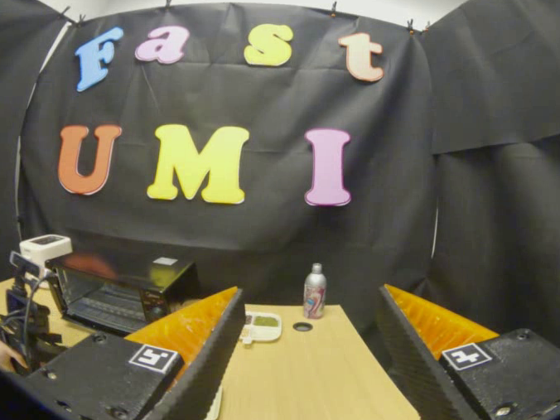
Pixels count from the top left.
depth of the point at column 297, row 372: 46 cm.
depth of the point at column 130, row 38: 81 cm.
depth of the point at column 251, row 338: 60 cm.
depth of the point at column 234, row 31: 88 cm.
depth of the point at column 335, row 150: 93 cm.
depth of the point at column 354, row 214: 95 cm.
